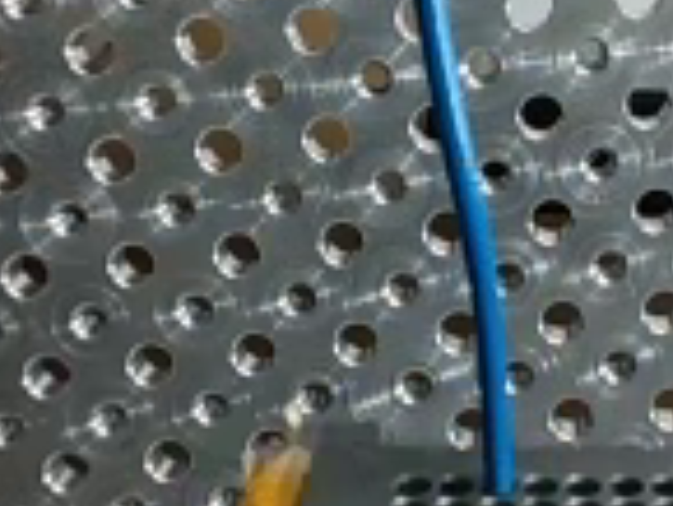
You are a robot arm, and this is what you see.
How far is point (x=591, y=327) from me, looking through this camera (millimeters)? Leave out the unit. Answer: 265
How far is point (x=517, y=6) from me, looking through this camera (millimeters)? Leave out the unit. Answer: 252
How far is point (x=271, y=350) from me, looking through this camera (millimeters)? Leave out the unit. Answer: 277
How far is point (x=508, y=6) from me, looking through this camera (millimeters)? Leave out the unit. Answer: 253
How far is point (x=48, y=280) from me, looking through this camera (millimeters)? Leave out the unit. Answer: 275
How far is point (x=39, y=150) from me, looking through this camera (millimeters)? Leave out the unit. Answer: 268
